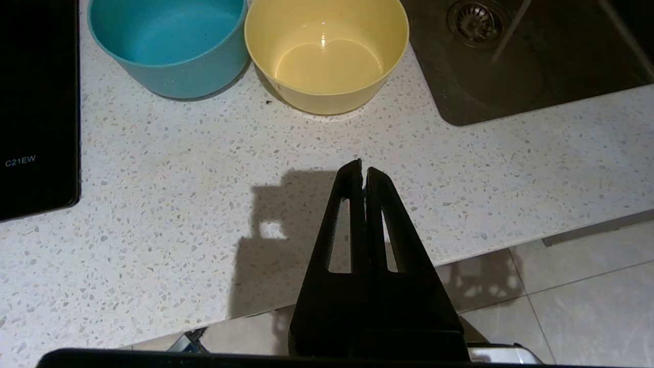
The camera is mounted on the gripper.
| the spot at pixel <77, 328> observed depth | 228 mm. |
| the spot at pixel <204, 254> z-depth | 247 mm. |
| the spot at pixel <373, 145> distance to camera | 276 mm. |
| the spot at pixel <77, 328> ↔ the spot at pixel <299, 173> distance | 189 mm. |
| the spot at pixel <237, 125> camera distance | 284 mm. |
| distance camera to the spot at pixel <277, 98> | 293 mm. |
